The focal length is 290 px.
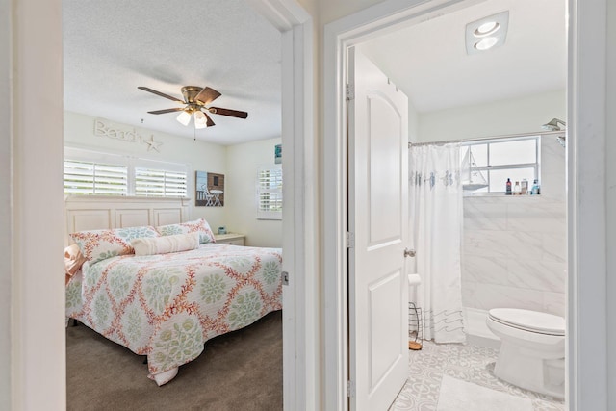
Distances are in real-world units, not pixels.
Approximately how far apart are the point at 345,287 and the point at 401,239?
29.1 inches

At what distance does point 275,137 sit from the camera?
4.71 metres

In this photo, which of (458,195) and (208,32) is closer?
(208,32)

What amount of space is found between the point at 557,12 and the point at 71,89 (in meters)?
3.73

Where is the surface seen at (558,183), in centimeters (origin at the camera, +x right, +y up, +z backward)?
(223, 20, -257)

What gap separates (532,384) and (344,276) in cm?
160

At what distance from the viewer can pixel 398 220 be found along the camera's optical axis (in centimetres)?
189

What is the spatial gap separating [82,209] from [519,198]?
15.0ft

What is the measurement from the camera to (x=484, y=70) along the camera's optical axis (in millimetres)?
2215

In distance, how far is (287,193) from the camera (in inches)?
51.4

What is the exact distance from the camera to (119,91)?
9.15ft

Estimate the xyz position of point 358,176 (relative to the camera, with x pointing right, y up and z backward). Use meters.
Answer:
(0.25, 0.14, -1.41)

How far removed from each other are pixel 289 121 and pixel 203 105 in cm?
182

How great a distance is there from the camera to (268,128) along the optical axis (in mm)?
4188

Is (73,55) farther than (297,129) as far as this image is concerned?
Yes

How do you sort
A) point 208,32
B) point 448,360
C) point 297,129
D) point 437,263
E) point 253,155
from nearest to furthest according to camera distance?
point 297,129 → point 208,32 → point 448,360 → point 437,263 → point 253,155

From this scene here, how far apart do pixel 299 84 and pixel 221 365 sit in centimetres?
211

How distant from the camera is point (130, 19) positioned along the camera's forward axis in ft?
5.69

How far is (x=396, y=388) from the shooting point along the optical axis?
1807 mm

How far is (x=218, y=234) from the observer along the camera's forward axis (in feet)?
16.1

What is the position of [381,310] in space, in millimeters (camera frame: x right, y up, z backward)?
(420, -598, -1646)

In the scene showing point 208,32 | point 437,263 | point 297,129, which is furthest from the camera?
point 437,263

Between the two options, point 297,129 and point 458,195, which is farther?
point 458,195
